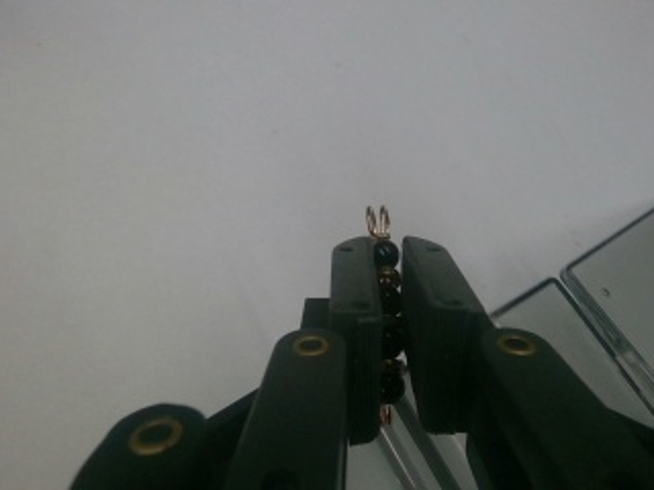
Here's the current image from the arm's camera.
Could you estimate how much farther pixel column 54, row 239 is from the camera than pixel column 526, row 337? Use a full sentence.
The depth of pixel column 54, row 239 exceeds that of pixel column 526, row 337 by 0.118 m.
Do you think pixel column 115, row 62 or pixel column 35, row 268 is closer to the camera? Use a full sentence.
Depth-wise, of pixel column 115, row 62 and pixel column 35, row 268, the nearer is pixel column 35, row 268.
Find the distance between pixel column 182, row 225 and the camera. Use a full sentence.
The camera is separated from pixel column 182, row 225 by 0.194 m.
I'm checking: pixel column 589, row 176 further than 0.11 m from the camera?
Yes.
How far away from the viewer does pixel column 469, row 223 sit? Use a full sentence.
Pixel column 469, row 223 has a depth from the camera of 0.204 m.
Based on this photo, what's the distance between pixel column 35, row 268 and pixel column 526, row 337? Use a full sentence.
As the crow flies, pixel column 35, row 268 to pixel column 526, row 337 is 0.187 m.
